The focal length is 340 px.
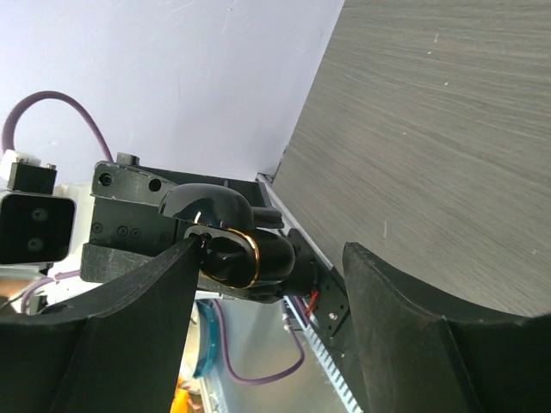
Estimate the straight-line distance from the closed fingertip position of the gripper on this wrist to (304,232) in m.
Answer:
0.443

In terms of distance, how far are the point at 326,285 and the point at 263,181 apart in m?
0.311

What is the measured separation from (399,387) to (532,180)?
30.1 cm

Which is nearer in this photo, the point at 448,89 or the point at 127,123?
the point at 448,89

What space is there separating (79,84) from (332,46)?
438mm

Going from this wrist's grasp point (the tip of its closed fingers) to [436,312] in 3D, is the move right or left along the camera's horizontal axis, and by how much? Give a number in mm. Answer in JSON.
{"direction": "right", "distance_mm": 35}

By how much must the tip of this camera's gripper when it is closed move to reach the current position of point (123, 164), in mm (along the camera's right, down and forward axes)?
(-87, -42, 48)

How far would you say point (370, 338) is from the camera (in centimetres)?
10.4

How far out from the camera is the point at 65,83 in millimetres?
553

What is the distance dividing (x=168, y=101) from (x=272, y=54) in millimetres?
218

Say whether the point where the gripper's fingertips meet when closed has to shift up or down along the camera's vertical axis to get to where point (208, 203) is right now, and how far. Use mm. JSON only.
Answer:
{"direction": "up", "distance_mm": 19}

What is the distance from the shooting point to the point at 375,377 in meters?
0.099

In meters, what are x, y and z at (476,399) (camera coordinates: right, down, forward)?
(0.033, 0.032, 0.056)

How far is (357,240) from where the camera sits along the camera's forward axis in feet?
1.552

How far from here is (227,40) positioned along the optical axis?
0.609 m

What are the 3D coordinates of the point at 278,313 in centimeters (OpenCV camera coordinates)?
(0.3, 20.0, 62.5)

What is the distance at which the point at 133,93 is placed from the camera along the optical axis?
0.598 metres

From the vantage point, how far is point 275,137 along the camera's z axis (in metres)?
0.742

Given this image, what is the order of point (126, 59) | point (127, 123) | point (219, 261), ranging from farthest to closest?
point (127, 123) → point (126, 59) → point (219, 261)

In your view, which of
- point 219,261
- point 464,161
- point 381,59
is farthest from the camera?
point 381,59

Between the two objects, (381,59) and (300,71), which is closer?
(381,59)

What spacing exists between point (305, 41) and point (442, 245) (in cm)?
48.7

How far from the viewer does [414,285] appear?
0.091 m

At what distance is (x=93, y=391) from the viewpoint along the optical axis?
6.7 cm

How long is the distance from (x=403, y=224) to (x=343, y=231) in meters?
0.107

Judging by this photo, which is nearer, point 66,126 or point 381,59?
point 381,59

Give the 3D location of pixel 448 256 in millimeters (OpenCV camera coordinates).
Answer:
(182, 54, 355)
